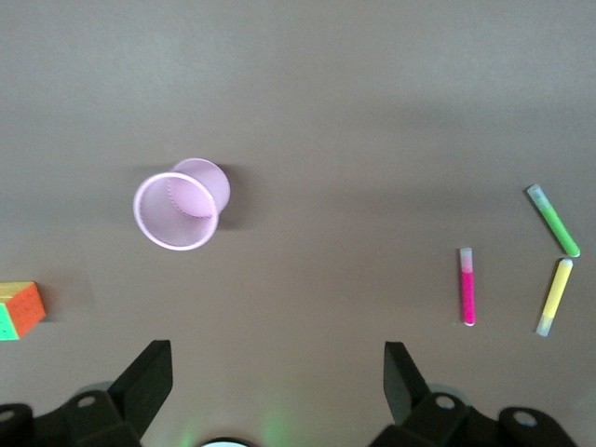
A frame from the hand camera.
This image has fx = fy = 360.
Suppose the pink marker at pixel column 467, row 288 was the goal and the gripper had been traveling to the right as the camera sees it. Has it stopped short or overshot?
Stopped short.
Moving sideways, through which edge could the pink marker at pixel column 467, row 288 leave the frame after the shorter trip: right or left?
Right.
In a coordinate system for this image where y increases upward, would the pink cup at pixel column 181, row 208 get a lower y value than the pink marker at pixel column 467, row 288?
No.
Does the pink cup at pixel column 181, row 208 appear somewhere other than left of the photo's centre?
No.
